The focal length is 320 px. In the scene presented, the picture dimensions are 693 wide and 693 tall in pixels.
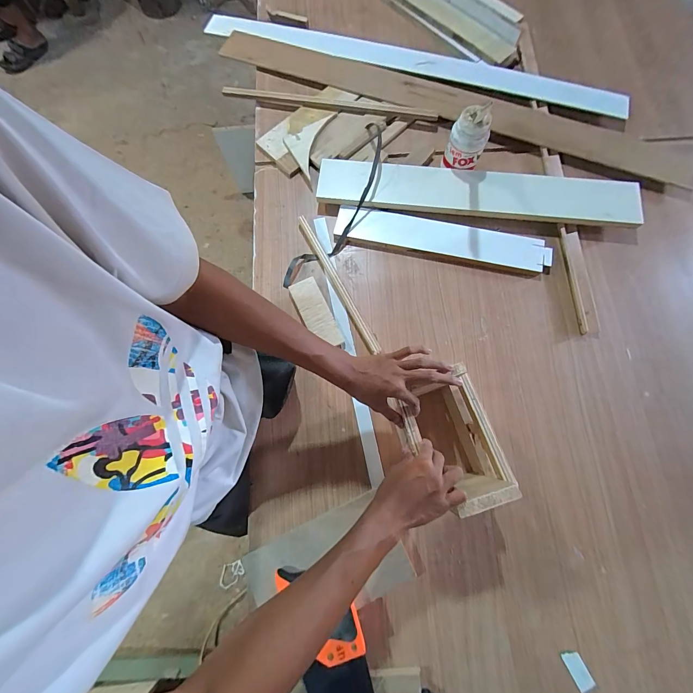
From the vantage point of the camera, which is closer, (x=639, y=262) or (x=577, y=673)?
(x=577, y=673)

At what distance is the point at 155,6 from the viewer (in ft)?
5.640

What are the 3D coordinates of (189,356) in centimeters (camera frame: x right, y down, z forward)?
(-16.8, 1.0, 34.6)

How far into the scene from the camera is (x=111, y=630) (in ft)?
0.726

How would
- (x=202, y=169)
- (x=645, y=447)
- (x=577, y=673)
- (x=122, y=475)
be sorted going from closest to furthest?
(x=122, y=475) → (x=577, y=673) → (x=645, y=447) → (x=202, y=169)

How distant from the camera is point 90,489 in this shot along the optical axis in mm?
222

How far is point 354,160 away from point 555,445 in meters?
0.749

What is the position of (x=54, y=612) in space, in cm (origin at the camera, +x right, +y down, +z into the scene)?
(-16.5, 15.0, 18.2)

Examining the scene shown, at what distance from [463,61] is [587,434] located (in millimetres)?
933

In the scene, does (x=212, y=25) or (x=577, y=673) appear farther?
(x=212, y=25)

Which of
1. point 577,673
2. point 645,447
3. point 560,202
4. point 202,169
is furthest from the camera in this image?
point 202,169

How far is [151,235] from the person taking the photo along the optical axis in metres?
0.282

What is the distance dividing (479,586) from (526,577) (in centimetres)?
8.3

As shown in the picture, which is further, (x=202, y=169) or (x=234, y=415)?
(x=202, y=169)

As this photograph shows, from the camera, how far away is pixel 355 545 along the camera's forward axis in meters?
0.383

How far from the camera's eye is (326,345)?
46.8 cm

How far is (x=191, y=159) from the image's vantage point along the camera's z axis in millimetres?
1741

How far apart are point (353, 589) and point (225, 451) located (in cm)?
24.1

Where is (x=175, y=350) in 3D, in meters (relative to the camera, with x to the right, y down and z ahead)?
(-0.172, 0.004, 0.325)

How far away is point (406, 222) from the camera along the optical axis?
0.722 metres

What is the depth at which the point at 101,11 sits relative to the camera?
1822 mm

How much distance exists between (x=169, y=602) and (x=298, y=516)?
102.2 cm

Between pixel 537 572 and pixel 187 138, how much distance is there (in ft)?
7.306
